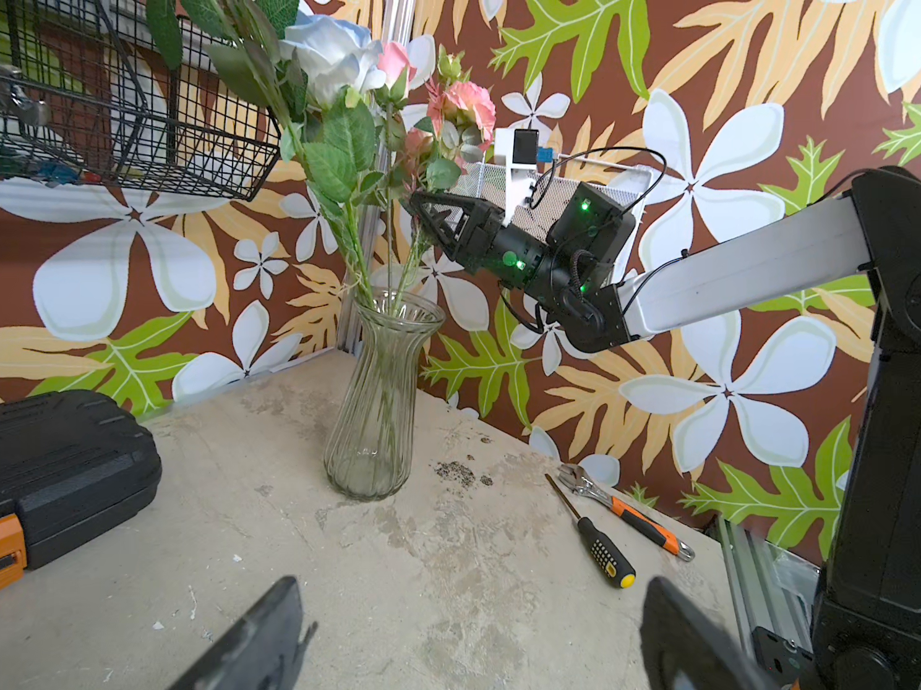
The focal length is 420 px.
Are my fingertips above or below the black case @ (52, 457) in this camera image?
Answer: Below.
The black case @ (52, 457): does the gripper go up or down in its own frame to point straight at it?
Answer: Down.
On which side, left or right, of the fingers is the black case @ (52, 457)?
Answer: Left.
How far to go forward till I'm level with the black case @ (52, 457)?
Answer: ~8.0 inches.
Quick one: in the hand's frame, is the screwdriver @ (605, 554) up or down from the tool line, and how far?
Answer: Down by 12.3 inches.
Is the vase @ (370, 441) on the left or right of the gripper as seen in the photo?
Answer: Left.
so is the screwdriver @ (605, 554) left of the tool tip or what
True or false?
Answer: False.
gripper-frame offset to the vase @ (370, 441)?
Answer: Left by 4.4 inches, then down by 7.4 inches, then forward by 12.3 inches.
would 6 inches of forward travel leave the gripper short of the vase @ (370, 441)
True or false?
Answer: True.
